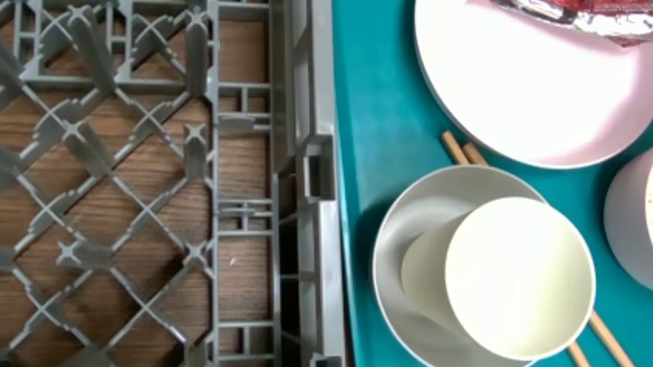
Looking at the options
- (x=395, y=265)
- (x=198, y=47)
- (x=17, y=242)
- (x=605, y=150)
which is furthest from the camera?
(x=605, y=150)

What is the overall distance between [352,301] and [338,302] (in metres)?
0.10

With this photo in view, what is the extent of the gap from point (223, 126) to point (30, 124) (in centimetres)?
11.7

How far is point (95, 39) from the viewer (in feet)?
0.76

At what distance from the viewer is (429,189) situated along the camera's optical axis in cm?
31.2

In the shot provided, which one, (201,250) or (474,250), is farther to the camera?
(201,250)

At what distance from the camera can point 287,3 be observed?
277 mm

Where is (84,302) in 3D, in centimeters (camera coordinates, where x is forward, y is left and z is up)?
(27.3, 14.0, -6.9)

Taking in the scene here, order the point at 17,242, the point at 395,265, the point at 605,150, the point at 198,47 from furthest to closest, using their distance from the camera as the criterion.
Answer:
the point at 605,150 > the point at 395,265 > the point at 17,242 > the point at 198,47

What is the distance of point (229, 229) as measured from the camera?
302 millimetres

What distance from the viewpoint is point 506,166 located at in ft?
1.18

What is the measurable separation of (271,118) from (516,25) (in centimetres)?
19.4

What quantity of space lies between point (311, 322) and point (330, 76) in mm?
114

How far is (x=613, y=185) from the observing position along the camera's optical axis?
370 millimetres

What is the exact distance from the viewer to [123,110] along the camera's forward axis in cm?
29.9

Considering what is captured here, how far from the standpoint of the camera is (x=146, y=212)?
27.4 centimetres

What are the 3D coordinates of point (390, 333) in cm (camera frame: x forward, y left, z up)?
(31.9, -4.0, -9.5)

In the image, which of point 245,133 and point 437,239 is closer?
point 437,239

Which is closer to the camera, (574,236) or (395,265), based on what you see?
(574,236)

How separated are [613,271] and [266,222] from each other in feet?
0.80

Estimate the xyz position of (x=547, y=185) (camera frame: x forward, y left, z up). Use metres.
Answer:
(0.366, -0.151, -0.002)

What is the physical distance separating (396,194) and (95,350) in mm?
204

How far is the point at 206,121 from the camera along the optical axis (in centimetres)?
30.9
